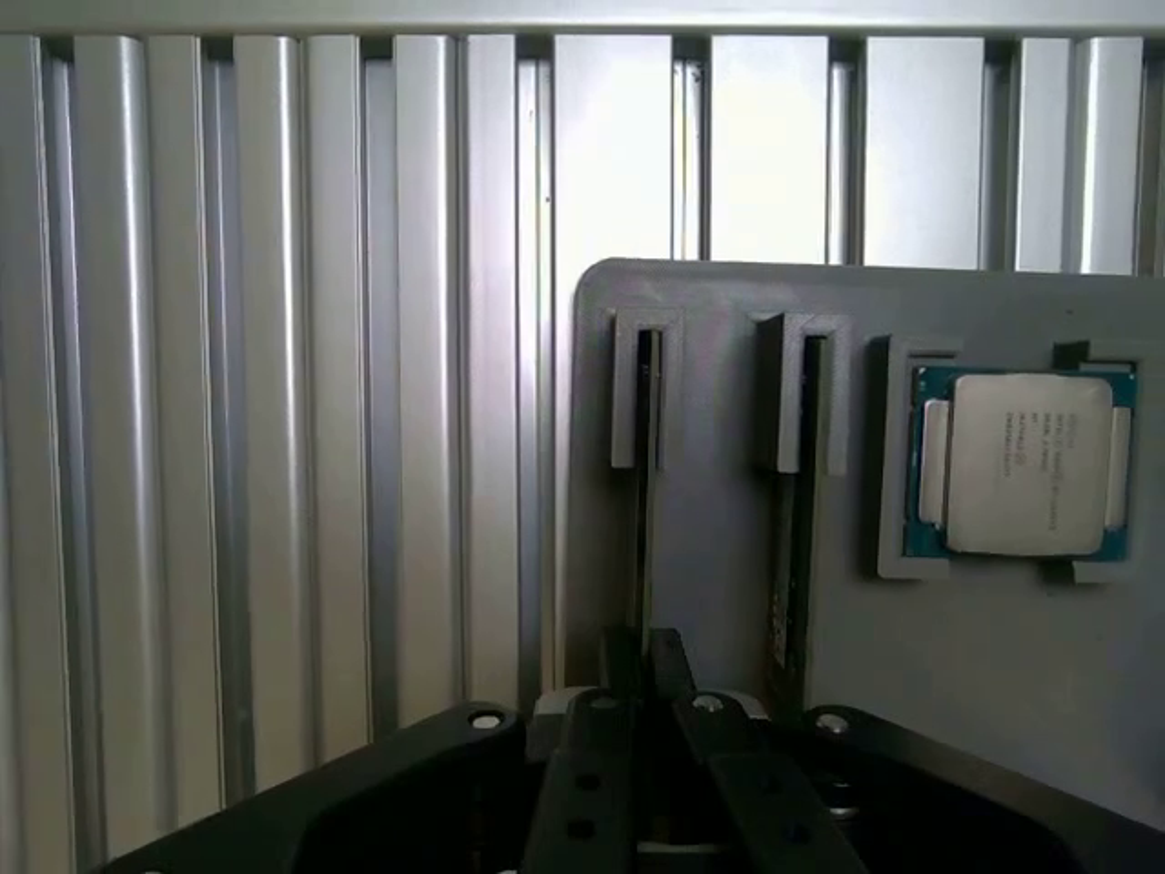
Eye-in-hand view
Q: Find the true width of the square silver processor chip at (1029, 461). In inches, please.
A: 1.5
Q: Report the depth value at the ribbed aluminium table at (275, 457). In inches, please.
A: 7.3
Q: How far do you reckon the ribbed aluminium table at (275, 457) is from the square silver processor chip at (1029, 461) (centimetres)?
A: 18.4
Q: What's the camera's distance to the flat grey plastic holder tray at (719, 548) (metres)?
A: 0.179
